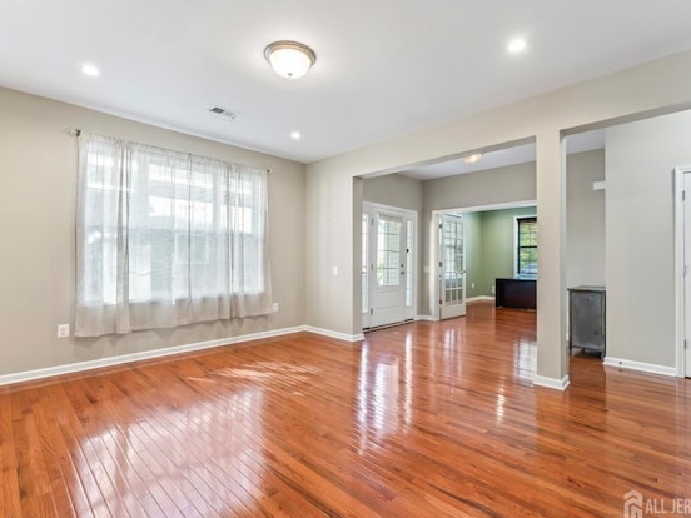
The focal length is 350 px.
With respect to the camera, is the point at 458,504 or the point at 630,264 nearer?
the point at 458,504

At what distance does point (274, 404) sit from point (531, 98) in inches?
147

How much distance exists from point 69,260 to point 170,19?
2.73 m

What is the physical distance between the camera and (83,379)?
11.8ft

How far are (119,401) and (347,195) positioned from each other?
3.70 m

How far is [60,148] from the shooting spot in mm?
3729

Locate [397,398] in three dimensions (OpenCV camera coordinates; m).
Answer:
(0.46, 1.22, 3.03)

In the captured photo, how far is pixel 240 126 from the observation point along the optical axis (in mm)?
4357

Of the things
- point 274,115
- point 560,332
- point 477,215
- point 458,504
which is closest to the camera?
point 458,504

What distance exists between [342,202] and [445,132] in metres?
1.87

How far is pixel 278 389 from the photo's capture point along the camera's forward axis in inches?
129

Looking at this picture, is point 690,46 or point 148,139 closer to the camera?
point 690,46

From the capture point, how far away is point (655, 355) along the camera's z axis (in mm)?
3591

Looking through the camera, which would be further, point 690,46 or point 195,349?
point 195,349

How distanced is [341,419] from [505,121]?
3.27m

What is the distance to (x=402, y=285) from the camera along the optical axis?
21.8 feet

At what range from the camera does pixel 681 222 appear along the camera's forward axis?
344 centimetres

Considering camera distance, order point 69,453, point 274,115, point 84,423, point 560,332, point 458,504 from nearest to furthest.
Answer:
point 458,504 → point 69,453 → point 84,423 → point 560,332 → point 274,115

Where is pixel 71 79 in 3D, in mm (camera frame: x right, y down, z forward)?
(-2494, -1642, 3274)

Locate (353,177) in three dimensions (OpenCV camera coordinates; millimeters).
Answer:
(130, -1220, 5185)

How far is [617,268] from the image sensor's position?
152 inches

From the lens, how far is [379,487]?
184cm

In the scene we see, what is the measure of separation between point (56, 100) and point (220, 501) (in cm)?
419
